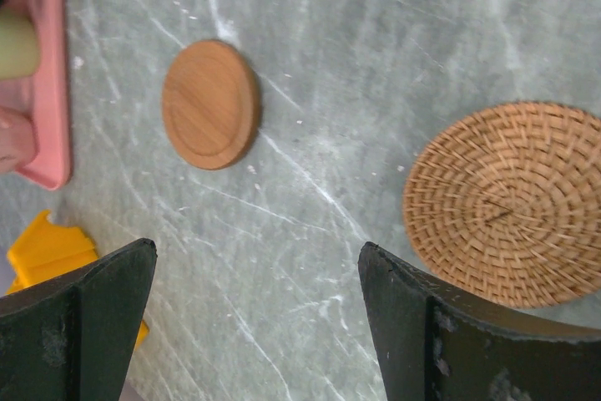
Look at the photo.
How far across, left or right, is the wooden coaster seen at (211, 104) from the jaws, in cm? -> left by 4 cm
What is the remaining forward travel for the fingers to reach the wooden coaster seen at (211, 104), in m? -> about 0.13 m
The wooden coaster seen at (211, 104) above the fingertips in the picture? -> yes
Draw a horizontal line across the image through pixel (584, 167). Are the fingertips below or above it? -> below
